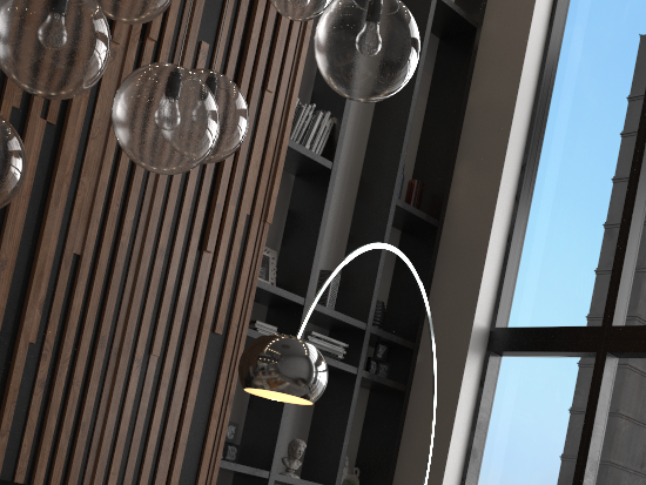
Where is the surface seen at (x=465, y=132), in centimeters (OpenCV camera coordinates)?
(93, -70, 700)

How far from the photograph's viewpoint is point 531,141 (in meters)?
6.78

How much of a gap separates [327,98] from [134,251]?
1879mm

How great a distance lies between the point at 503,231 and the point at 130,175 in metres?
2.50

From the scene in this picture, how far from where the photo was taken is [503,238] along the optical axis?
660 cm

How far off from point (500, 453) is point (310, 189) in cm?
196

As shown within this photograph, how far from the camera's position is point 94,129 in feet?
16.7

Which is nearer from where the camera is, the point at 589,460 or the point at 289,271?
the point at 589,460

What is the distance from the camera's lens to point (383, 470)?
6441 mm

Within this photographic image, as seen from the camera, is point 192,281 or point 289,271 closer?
point 192,281

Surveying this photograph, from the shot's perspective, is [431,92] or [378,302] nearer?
[378,302]

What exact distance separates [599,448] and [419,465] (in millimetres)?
1167

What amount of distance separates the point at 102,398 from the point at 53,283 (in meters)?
0.58

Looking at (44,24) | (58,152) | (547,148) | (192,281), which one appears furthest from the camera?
(547,148)

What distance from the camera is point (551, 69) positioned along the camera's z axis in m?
6.95

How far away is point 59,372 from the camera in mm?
4805

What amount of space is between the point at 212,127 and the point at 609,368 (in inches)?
155

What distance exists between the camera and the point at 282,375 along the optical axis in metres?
3.50

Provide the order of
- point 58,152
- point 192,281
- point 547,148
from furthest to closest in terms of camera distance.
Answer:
point 547,148, point 192,281, point 58,152

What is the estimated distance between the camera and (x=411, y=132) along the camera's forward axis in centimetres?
721

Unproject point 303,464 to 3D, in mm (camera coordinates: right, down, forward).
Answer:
(-130, 1369, 6353)

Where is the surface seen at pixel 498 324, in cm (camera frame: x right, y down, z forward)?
(110, 50, 647)

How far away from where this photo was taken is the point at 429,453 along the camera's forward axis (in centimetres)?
523
